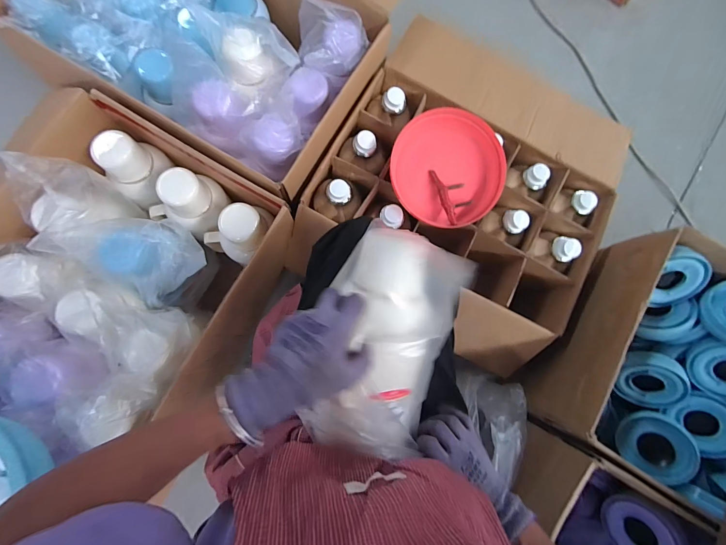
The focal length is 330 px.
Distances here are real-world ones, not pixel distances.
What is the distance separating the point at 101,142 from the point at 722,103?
1.761 metres

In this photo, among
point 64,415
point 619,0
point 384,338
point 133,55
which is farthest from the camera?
point 619,0

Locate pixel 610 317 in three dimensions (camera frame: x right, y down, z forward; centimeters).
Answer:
(47.3, 8.7, 63.1)

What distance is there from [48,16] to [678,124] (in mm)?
1701

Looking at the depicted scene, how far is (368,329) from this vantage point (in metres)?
0.365

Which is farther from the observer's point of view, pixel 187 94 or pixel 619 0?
pixel 619 0

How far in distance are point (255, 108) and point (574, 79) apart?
1.063 m

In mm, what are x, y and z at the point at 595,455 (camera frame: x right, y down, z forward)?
(393, 307, 556)

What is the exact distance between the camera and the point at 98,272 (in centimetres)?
59.3

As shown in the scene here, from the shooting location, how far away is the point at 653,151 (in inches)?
42.53

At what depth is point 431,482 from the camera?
32.2 centimetres

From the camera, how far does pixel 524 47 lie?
1.141 metres

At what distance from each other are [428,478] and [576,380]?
446 mm

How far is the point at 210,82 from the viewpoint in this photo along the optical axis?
59.6cm

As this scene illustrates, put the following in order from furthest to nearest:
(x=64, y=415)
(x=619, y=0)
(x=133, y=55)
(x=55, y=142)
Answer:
(x=619, y=0) > (x=133, y=55) > (x=55, y=142) > (x=64, y=415)

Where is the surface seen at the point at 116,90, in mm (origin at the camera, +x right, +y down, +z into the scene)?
(-453, -334, 607)

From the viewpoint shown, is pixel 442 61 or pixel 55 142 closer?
pixel 55 142

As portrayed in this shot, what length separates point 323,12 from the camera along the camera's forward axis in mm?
627

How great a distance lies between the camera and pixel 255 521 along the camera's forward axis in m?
0.260

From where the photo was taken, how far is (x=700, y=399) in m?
0.707

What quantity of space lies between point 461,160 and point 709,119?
102.8 centimetres

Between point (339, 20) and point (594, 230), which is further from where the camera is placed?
point (594, 230)

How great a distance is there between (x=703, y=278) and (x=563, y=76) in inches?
31.62
